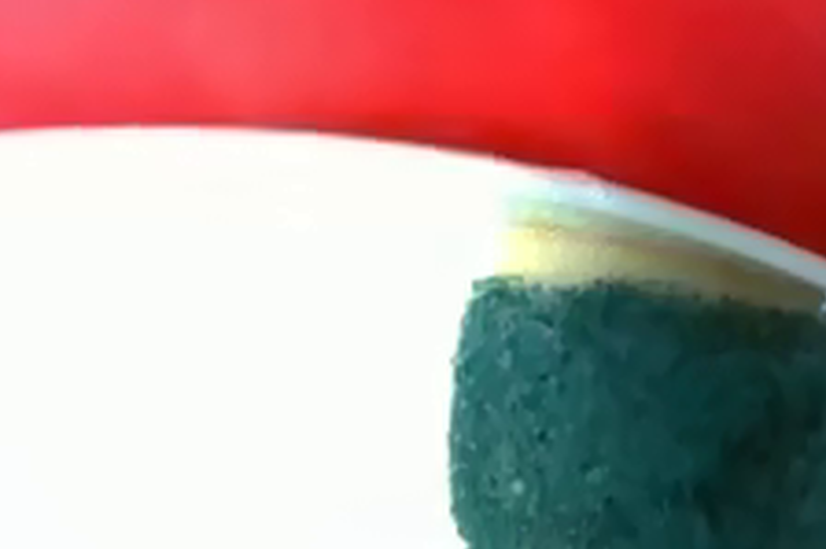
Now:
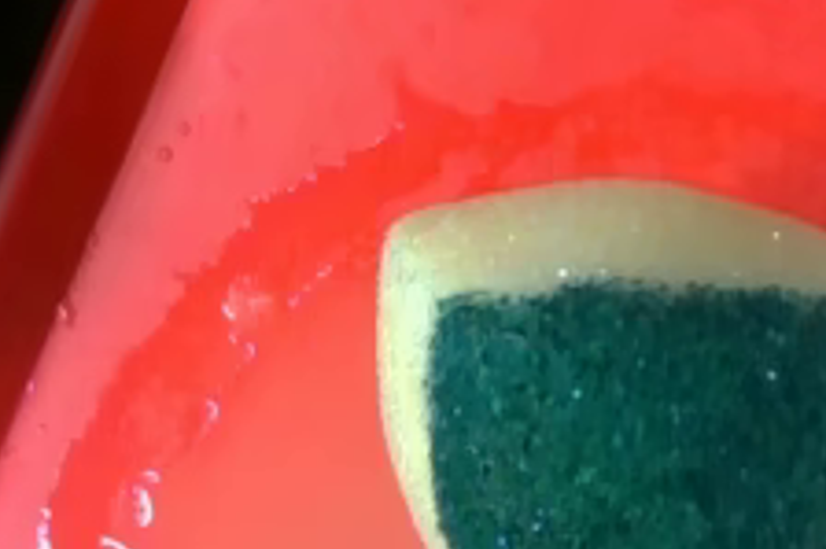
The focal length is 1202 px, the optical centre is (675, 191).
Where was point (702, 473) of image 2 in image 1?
moved
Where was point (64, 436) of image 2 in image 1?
out of view
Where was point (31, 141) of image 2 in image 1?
out of view
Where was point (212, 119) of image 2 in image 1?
out of view
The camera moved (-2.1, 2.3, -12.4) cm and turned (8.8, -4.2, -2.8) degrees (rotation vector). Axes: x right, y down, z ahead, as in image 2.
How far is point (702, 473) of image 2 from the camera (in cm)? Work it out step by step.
Match in image 1: it moved, so can't triangulate
Estimated depth ≈ 8.1 cm
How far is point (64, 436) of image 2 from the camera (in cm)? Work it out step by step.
Match in image 1: out of view, so can't triangulate
Estimated depth ≈ 20.6 cm
